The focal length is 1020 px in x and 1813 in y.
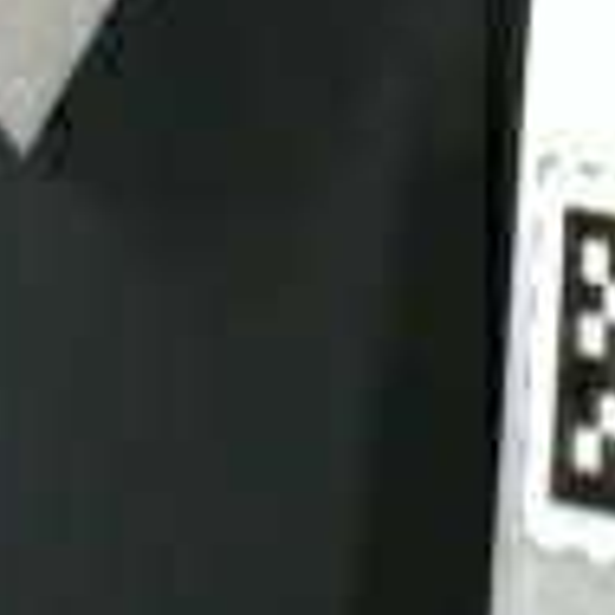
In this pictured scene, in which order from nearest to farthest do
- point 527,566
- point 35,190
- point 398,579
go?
point 527,566
point 398,579
point 35,190

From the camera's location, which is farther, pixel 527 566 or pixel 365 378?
pixel 365 378

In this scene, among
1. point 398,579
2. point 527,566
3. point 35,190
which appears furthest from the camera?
point 35,190

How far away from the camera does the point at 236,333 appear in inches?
5.70

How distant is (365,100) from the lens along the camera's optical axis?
152 mm

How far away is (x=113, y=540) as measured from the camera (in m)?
0.139

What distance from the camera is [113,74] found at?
15.8 centimetres

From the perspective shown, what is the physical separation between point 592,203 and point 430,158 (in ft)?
0.137

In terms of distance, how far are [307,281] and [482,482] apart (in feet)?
0.097

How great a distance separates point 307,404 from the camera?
0.462 ft

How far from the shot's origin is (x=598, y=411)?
0.337ft

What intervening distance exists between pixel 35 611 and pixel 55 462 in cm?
1.1

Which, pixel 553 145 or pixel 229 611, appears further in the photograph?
pixel 229 611

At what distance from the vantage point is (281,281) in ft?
0.479

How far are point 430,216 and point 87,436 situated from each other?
0.050 m

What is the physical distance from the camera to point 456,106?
0.150 meters

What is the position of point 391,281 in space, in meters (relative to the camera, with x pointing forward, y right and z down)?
(0.144, 0.012, -0.002)

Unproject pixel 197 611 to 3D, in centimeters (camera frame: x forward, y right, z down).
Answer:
(13.5, -1.4, 2.2)

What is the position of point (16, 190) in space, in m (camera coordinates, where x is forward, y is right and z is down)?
(0.155, -0.042, -0.010)

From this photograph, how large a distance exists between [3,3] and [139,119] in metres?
0.021

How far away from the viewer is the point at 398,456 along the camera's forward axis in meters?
0.137

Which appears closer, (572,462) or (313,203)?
(572,462)
